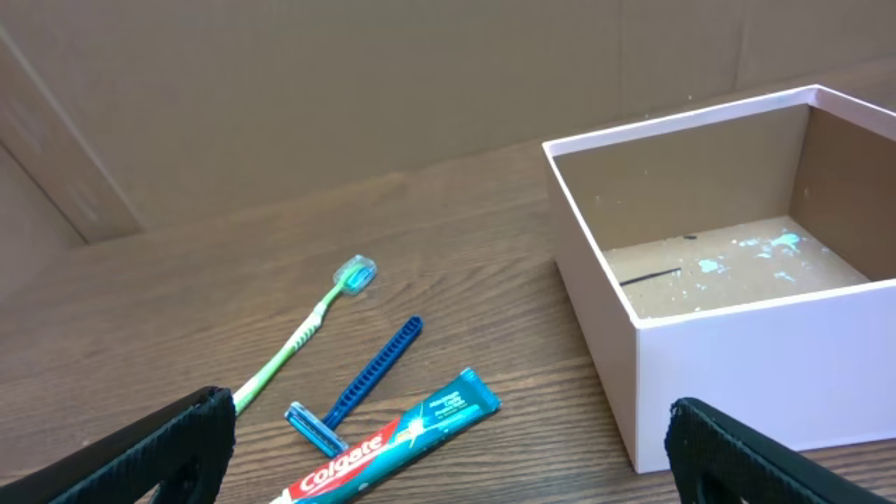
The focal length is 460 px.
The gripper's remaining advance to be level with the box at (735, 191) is 25.8 centimeters.
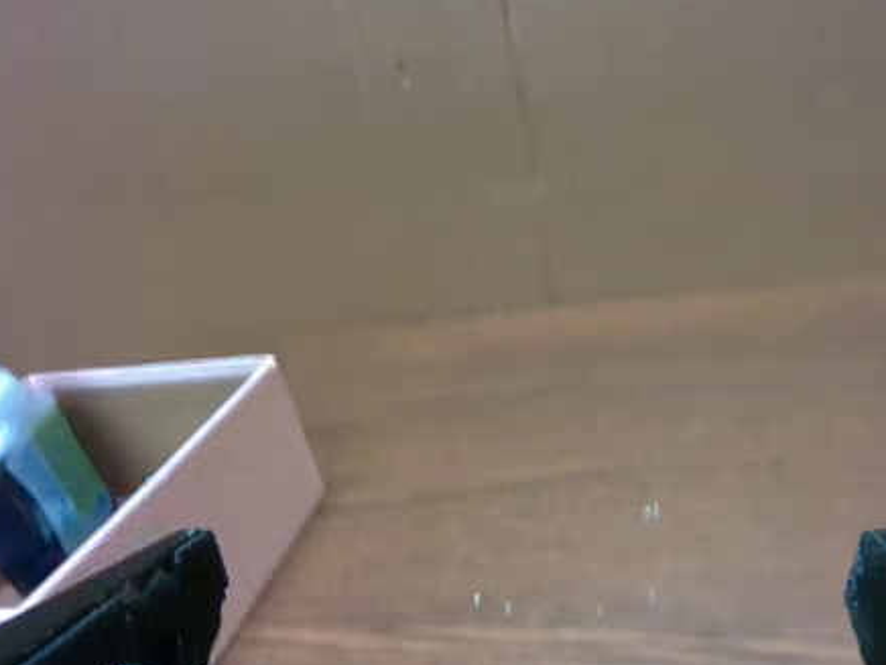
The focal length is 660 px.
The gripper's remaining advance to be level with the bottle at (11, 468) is 22.5 centimeters.
